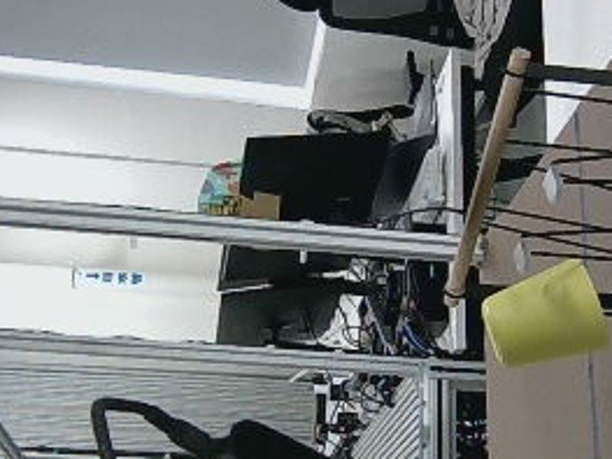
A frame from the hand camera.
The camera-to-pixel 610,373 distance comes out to 3.3 feet.
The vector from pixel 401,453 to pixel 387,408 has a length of 0.6 feet.
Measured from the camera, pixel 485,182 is 2.8 feet away.
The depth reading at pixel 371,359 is 6.9 feet.
